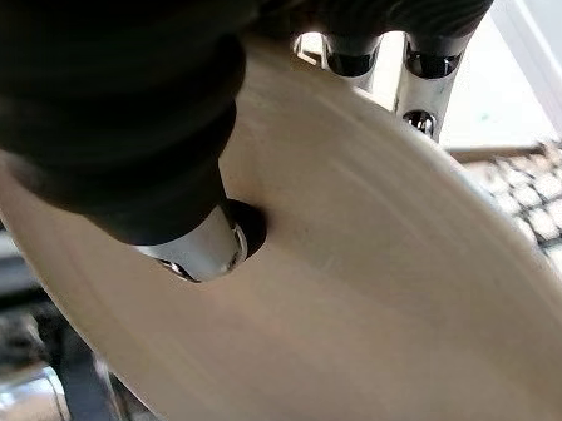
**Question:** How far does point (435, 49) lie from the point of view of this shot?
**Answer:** 10.5 cm.

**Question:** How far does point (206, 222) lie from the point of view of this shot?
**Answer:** 8.7 cm.

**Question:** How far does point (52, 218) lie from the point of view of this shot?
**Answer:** 15.8 cm.

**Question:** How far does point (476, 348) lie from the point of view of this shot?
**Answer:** 9.9 cm.

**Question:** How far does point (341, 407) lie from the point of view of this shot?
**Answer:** 16.1 cm.

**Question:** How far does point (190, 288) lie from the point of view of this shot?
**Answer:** 16.6 cm.

